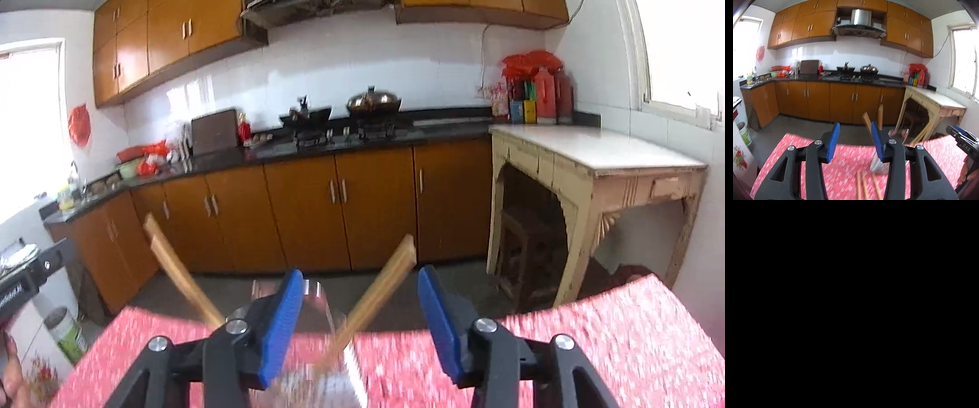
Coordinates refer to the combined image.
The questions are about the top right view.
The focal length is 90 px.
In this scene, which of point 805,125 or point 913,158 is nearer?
point 913,158

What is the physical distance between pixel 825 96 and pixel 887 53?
1.442 meters

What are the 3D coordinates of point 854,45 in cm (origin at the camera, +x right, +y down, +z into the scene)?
(-3.5, -104.3, 162.8)

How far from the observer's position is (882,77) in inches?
72.21

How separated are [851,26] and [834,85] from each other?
0.964 metres

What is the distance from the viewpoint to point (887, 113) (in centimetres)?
150.0

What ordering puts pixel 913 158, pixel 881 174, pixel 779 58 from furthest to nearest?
pixel 779 58, pixel 881 174, pixel 913 158

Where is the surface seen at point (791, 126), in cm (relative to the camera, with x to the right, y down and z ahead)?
(-105.9, 43.7, 127.4)

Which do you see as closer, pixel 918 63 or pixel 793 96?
pixel 793 96

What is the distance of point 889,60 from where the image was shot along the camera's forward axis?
1.730 metres

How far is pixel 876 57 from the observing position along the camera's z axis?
171.3 centimetres

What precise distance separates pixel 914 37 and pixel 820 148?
2.001m

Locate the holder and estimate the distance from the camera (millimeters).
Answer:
(877,166), 270 millimeters

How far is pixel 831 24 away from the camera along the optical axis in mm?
1152

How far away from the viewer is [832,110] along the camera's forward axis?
1.457 m

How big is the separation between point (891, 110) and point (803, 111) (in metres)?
1.479

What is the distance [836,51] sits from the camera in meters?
1.654

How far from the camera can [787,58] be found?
1.630 m
